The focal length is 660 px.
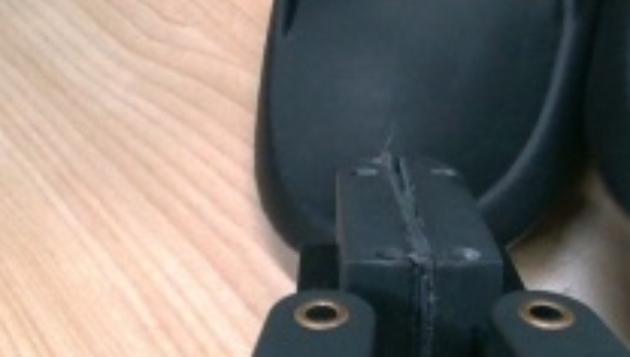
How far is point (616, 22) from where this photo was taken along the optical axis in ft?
0.472

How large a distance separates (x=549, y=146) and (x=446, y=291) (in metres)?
0.087

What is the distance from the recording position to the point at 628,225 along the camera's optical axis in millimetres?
161

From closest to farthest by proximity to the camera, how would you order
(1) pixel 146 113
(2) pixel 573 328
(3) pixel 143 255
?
(2) pixel 573 328
(3) pixel 143 255
(1) pixel 146 113

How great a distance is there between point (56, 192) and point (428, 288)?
0.180 meters

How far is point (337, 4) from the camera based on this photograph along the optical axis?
17.4 centimetres

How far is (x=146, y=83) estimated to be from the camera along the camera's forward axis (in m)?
0.242

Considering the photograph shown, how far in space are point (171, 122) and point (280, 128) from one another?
0.069 m

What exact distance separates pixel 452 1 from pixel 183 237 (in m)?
0.102

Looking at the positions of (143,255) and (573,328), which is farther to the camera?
(143,255)

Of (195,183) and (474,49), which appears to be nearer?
(474,49)

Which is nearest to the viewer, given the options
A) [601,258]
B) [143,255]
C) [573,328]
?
[573,328]

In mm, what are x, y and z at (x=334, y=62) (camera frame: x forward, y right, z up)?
(170, 5, 30)

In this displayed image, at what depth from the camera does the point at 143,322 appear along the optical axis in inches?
7.29

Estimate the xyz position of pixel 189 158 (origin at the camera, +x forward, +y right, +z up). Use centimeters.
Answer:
(21.5, -4.0, 0.6)

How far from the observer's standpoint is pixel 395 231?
3.15 inches

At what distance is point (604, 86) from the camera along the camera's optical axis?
5.41 inches

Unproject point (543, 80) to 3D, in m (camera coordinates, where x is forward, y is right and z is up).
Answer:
(0.154, 0.054, 0.023)

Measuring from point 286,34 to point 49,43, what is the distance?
5.19 inches

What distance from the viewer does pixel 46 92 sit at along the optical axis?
255 millimetres

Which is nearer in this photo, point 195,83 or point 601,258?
point 601,258

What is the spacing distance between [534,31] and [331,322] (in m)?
0.116

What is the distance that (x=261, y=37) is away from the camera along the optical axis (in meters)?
0.238
